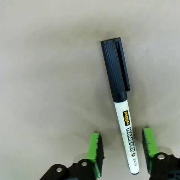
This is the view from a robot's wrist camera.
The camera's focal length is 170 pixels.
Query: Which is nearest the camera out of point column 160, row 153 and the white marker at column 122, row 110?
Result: Point column 160, row 153.
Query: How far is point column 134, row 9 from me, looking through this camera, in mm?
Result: Around 119 mm.
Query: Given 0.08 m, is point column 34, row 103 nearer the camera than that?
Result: Nope.
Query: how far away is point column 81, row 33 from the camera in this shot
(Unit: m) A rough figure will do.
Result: Around 0.13 m.
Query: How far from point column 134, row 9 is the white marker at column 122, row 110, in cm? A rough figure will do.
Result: Around 8 cm.
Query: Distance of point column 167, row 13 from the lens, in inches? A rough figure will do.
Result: Around 5 in.
